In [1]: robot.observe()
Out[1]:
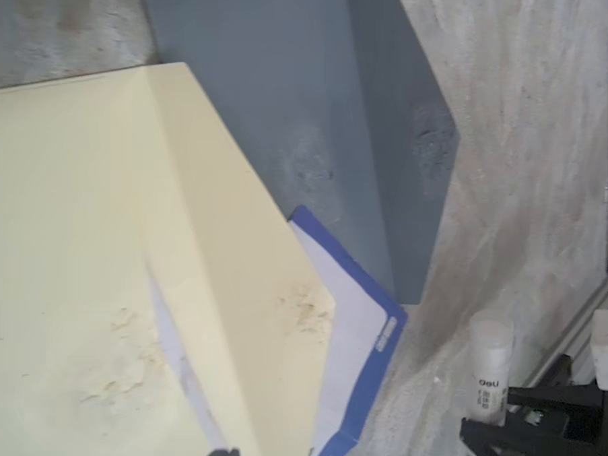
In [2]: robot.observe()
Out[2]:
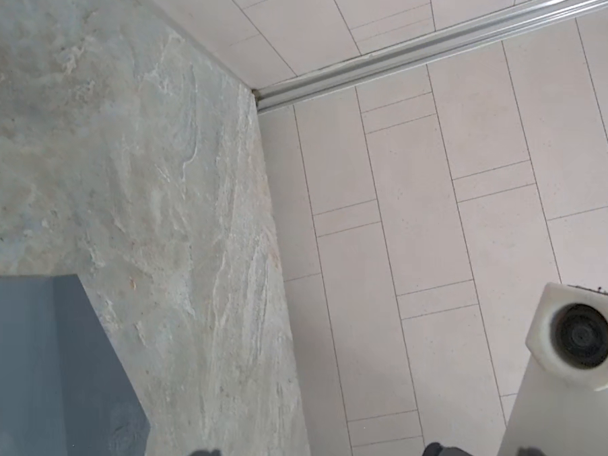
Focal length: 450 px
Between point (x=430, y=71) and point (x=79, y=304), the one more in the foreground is point (x=79, y=304).
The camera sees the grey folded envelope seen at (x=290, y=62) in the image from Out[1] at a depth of 23 cm.
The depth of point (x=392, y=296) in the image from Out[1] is 31 cm.
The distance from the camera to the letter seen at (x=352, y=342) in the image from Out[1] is 29 cm.
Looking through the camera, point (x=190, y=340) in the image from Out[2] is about 50 cm away.
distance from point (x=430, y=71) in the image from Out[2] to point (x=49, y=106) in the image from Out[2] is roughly 59 cm
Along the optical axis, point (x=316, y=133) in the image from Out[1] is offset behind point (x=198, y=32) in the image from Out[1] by 5 cm.
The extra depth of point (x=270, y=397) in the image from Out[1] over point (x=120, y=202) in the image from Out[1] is 5 cm.
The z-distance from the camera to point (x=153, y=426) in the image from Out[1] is 22 cm.
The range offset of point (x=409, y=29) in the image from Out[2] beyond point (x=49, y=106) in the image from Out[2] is 32 cm.
